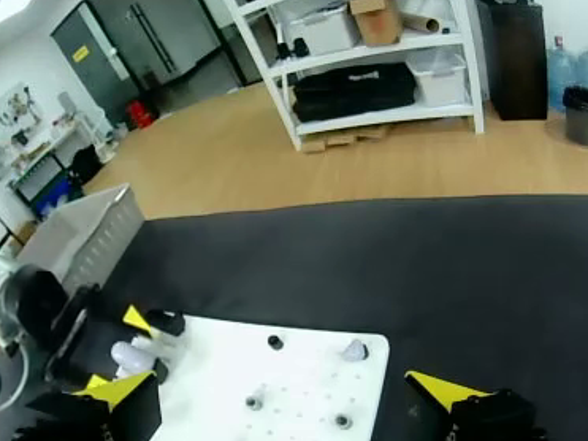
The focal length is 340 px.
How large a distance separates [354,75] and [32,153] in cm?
362.7

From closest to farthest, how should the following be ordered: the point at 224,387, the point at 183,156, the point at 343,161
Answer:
the point at 224,387
the point at 343,161
the point at 183,156

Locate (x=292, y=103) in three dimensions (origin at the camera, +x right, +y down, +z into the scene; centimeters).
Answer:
(-1.0, -74.1, 204.3)

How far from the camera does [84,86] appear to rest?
147.06 inches

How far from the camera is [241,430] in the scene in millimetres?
241

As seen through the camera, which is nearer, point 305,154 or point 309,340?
point 309,340

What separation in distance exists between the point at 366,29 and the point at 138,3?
3.025 m

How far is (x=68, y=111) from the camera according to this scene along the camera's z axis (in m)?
3.538

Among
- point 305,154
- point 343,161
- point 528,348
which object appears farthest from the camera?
point 305,154

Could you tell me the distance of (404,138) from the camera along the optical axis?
1.847m

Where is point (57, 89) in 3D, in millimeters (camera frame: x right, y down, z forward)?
(-3053, -1829, 3365)

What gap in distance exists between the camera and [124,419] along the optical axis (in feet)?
0.233

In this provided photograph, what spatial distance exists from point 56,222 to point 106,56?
3887 mm

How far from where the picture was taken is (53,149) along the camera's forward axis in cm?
331.9

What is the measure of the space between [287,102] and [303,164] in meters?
0.414

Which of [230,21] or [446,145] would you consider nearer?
[446,145]

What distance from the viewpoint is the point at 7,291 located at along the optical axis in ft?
0.835

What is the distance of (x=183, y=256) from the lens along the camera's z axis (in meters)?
0.469

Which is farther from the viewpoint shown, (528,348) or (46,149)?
(46,149)

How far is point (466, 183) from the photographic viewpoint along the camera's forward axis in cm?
141.9

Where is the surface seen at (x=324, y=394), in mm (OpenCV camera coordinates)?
(25, 139, 244)

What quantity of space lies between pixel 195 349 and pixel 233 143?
2.438 metres

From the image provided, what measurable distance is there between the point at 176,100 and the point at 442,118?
3.401 metres
